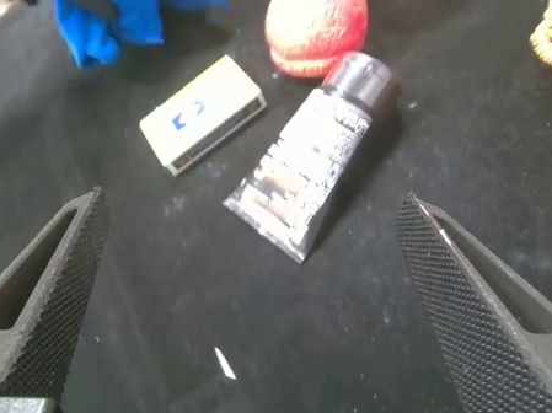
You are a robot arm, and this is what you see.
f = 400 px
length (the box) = 3.9 in
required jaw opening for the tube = 2.1 in
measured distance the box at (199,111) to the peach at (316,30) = 4.3 in
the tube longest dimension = 5.1 in
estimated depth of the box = 13.0 in
